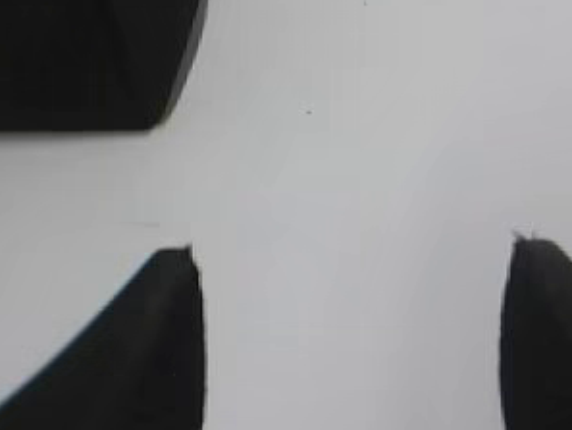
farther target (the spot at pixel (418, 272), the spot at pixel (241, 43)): spot at pixel (241, 43)
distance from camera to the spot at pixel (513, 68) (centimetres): 41.0
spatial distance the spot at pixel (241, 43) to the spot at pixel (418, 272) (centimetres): 14.1
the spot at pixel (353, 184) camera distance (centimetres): 39.6
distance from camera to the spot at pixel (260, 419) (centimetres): 35.9
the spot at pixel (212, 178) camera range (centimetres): 40.7
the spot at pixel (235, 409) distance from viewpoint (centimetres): 36.2
